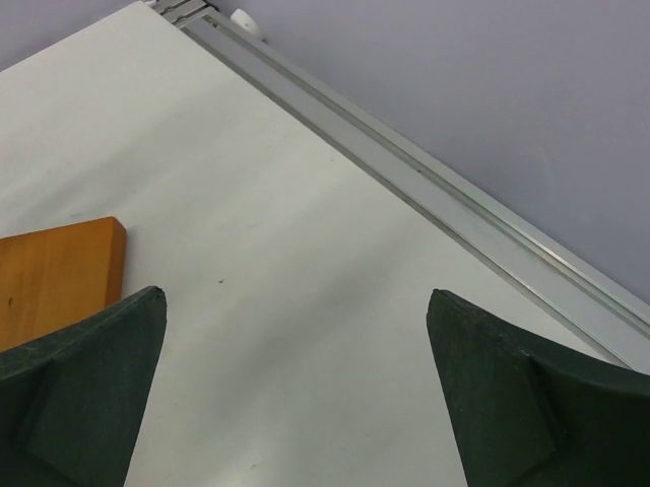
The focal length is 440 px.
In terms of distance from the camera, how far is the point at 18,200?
34.1cm

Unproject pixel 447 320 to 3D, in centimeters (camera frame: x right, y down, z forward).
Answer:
(3.6, 2.3, 13.3)

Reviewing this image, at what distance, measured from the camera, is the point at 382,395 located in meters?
0.235

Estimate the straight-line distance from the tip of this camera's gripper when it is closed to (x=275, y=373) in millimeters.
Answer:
113

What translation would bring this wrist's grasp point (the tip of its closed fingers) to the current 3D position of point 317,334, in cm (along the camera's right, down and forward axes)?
(0.5, 3.5, 10.8)

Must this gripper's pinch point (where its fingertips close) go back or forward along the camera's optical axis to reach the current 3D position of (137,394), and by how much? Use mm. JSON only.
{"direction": "back", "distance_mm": 28}

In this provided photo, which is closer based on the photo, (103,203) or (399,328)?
(399,328)

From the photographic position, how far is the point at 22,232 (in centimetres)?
32.1

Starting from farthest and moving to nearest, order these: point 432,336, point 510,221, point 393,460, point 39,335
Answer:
point 510,221, point 39,335, point 393,460, point 432,336

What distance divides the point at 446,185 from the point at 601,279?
0.113m

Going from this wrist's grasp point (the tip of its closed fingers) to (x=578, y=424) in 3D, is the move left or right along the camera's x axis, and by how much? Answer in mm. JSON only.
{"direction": "right", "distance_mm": 50}

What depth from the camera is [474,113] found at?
30.7cm

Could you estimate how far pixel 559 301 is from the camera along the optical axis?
0.259m

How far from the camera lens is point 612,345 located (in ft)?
0.797

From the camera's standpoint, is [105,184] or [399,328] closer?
[399,328]

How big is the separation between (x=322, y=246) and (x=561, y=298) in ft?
0.476

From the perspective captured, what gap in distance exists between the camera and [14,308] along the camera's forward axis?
0.263 metres

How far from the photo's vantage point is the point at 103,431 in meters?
0.099

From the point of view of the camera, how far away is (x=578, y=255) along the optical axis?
1.005ft

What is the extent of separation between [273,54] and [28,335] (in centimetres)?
33.3

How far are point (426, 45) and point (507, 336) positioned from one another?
259mm

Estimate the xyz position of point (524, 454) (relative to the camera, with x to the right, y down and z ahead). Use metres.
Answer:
(0.039, 0.041, 0.088)

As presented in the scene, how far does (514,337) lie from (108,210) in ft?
1.011

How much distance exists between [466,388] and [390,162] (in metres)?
0.238

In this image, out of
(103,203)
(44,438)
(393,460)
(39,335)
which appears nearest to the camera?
(44,438)

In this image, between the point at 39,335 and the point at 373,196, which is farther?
the point at 373,196

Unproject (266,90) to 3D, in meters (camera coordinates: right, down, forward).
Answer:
(-0.054, -0.140, 0.400)
